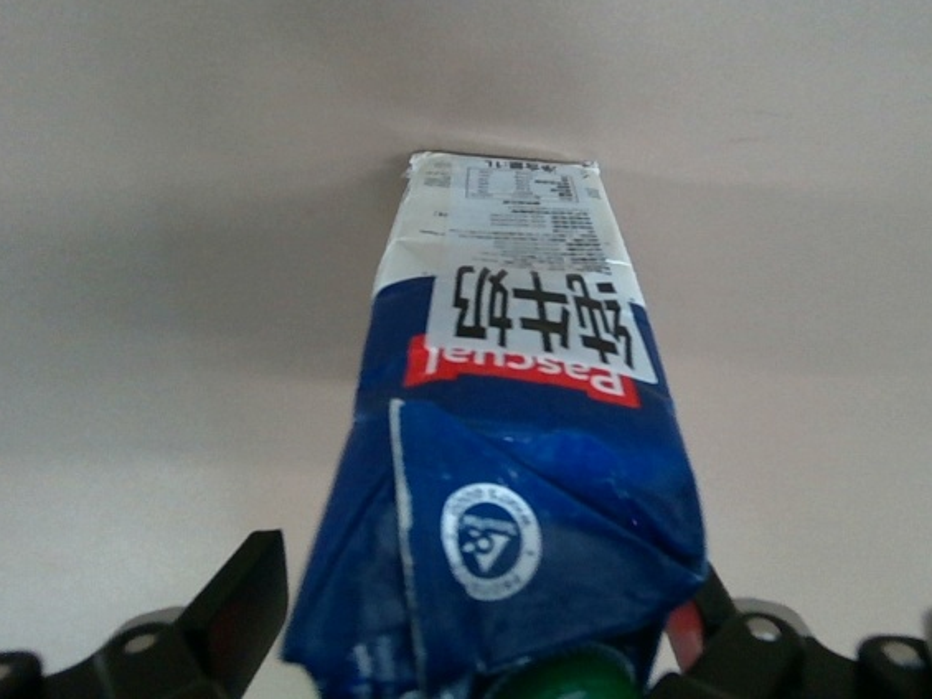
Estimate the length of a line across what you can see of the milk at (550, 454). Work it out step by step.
Physical size ~ 6.7 cm
Opposite edges: (355, 405), (696, 491)
Size in pixels = sqrt((696 - 355)**2 + (491 - 405)**2) = 352 px
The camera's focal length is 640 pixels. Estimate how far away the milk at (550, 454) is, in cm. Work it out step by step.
Depth = focal length * physical size / size in pixels = 640 * 6.7 / 352 = 12.2 cm
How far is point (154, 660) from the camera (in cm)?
9.8
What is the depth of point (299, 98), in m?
0.237
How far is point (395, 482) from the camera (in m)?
0.108
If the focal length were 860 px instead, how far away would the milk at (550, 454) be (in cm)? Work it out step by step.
Depth = focal length * physical size / size in pixels = 860 * 6.7 / 352 = 16.4 cm
